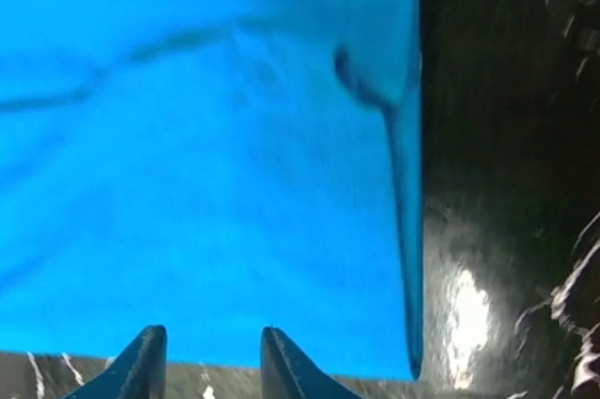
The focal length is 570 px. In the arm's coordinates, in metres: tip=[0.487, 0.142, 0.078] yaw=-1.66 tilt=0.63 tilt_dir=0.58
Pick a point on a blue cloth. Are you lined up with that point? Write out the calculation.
Blue cloth: at (42, 130)
Where the gripper would land if lowered straight down: (287, 255)
Error right in the image ≈ -0.101 m
Error up in the image ≈ 0.038 m
Image right, in the arm's axes = (cos(yaw), sin(yaw)) = (cos(-1.66), sin(-1.66)) = (-0.089, -0.996)
Image up, in the arm's axes = (-sin(yaw), cos(yaw)) = (0.996, -0.089)
Move = error right × image right + error up × image up = -0.101 × (-0.089, -0.996) + 0.038 × (0.996, -0.089) = (0.047, 0.097) m
Target = tip + move = (0.487, 0.142) + (0.047, 0.097) = (0.534, 0.239) m
Length of the move = √(0.047² + 0.097²) = 0.108 m
Lined up (within 0.02 m)? 0.108 ≥ 0.02, so no
